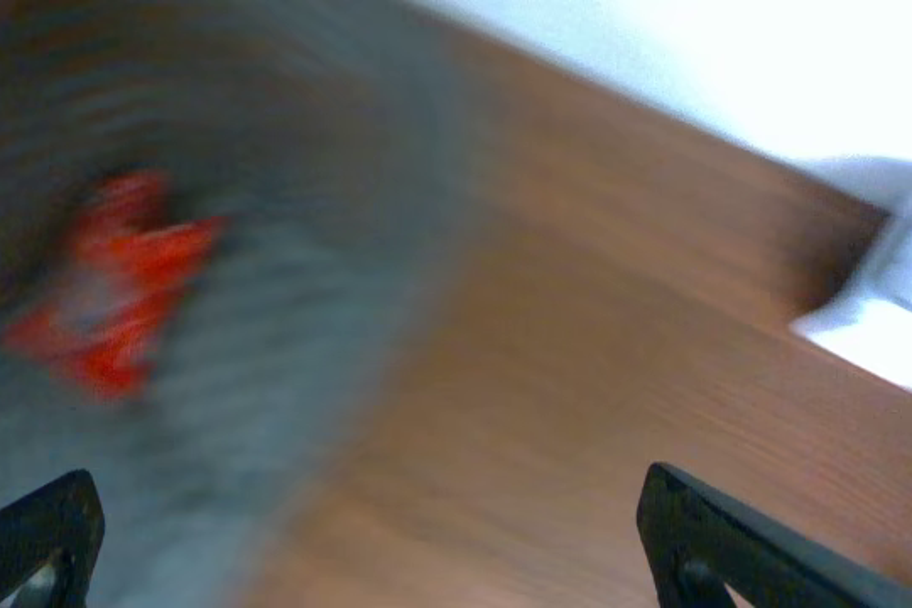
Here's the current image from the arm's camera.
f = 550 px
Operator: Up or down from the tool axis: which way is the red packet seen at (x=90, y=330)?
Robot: It's down in the gripper's frame.
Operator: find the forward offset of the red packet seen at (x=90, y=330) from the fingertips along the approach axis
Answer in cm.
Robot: Close to 31.1 centimeters.
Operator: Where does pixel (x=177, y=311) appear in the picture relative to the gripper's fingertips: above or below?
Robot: In the picture, pixel (x=177, y=311) is above the gripper's fingertips.
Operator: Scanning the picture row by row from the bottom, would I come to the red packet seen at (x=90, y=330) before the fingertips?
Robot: No.
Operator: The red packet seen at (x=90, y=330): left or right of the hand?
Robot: Easy: left.
